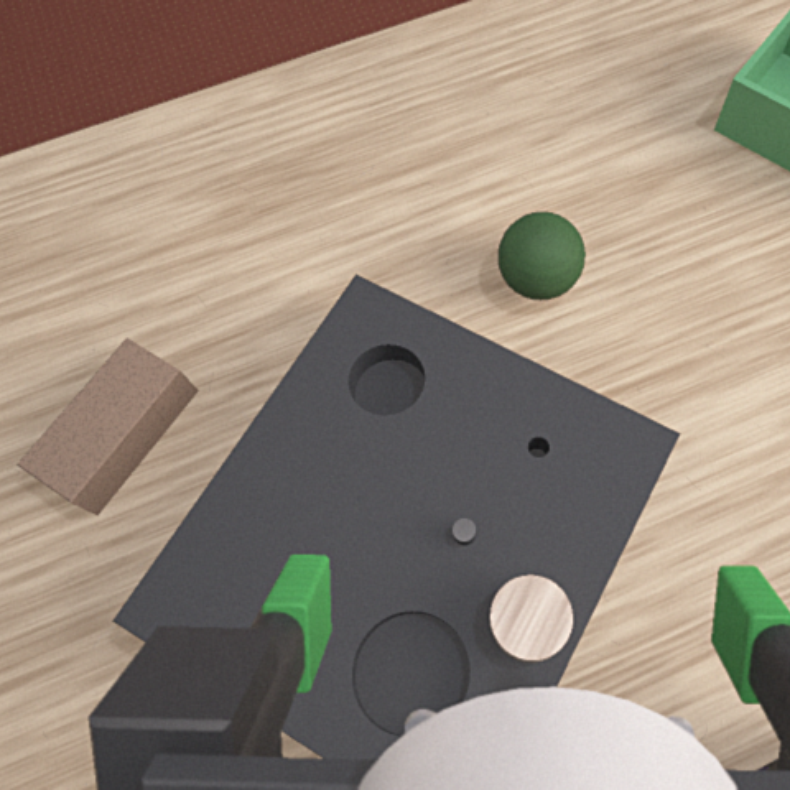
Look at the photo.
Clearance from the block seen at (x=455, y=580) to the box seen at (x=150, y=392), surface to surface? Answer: 5.0 centimetres
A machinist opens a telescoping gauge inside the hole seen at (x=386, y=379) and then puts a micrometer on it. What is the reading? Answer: 3.4 centimetres
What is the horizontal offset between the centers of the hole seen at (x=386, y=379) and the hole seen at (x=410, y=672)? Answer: 12.1 centimetres
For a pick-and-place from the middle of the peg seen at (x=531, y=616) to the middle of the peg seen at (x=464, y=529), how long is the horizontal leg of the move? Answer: 4.2 centimetres
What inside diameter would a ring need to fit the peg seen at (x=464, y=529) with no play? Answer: 0.9 centimetres
